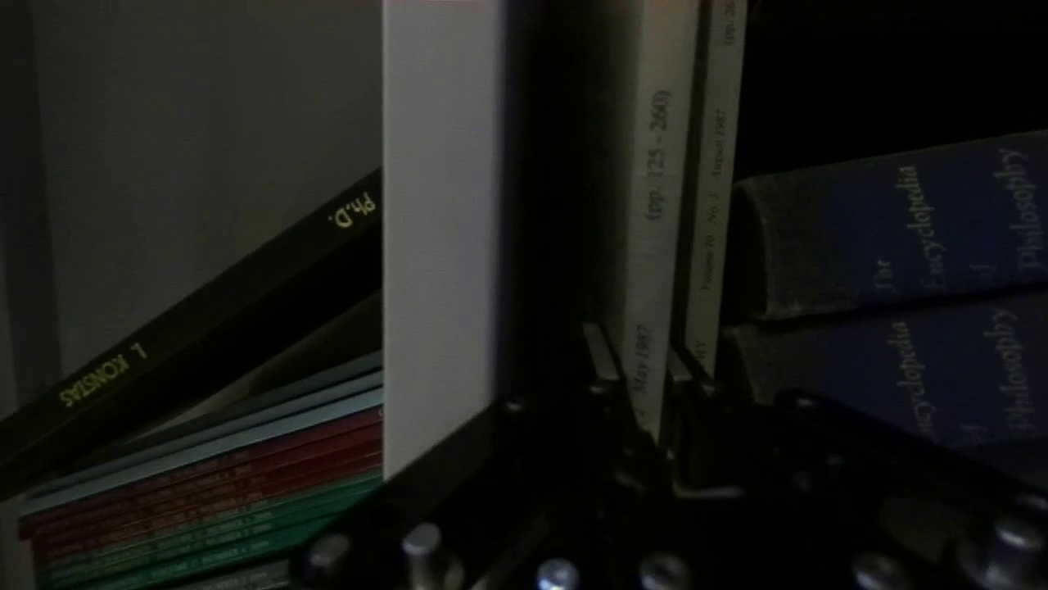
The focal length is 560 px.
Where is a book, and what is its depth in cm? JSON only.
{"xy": [907, 226], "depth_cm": 17.0}
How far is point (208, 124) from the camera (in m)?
0.42
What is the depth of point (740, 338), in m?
0.18
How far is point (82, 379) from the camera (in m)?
0.20
